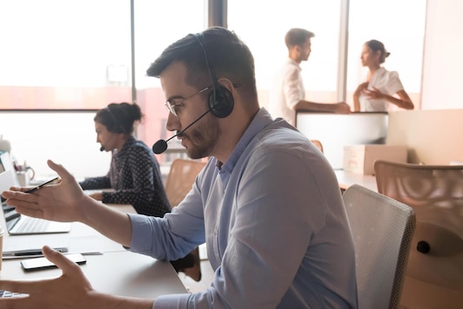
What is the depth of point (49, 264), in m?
1.12
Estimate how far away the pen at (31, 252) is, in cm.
121.6
